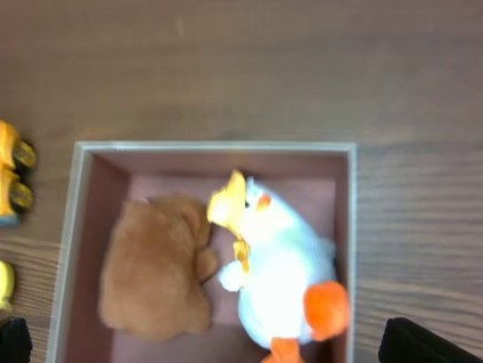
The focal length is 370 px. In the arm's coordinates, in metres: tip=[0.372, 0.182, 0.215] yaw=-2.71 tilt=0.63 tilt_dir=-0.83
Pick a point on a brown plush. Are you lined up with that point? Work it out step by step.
Brown plush: at (161, 263)
Spot straight below the gripper: (251, 294)
Gap right in the picture ≈ -0.065 m
Gap up in the picture ≈ 0.020 m
Picture right, in the arm's axes = (cos(yaw), sin(yaw)) = (cos(-2.71), sin(-2.71)) = (-0.908, -0.418)
Picture up, in the arm's axes = (-sin(yaw), cos(yaw)) = (0.418, -0.908)
Move = gap right × picture right + gap up × picture up = -0.065 × (-0.908, -0.418) + 0.020 × (0.418, -0.908) = (0.067, 0.009) m
Target = tip + move = (0.372, 0.182) + (0.067, 0.009) = (0.439, 0.191) m
Distance to move = √(0.067² + 0.009²) = 0.068 m
Lined up (within 0.02 m)? 0.068 ≥ 0.02, so no
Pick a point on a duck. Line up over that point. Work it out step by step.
Duck: at (279, 274)
Spot straight below the gripper: (251, 294)
Gap right in the picture ≈ 0.019 m
Gap up in the picture ≈ 0.013 m
Picture right, in the arm's axes = (cos(yaw), sin(yaw)) = (cos(-2.71), sin(-2.71)) = (-0.908, -0.418)
Picture up, in the arm's axes = (-sin(yaw), cos(yaw)) = (0.418, -0.908)
Move = gap right × picture right + gap up × picture up = 0.019 × (-0.908, -0.418) + 0.013 × (0.418, -0.908) = (-0.012, -0.020) m
Target = tip + move = (0.372, 0.182) + (-0.012, -0.020) = (0.360, 0.162) m
Distance to move = √((-0.012)² + (-0.020)²) = 0.023 m
Lined up before moving (within 0.02 m)? 0.023 ≥ 0.02, so no
